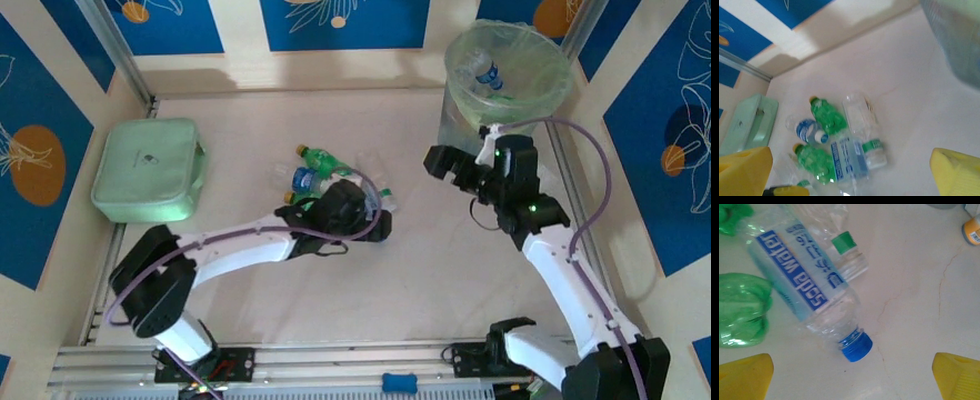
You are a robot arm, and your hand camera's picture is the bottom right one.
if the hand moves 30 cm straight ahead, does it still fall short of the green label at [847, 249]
no
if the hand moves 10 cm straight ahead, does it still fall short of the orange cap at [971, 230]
yes
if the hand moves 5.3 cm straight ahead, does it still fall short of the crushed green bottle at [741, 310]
no
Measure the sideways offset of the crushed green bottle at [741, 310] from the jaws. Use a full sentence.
For the fingers to line up with the crushed green bottle at [741, 310], the hand should shift 3.2 in left.
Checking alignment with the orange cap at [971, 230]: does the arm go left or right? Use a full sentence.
To center on the orange cap at [971, 230], the arm must translate right.
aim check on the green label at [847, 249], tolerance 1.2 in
no
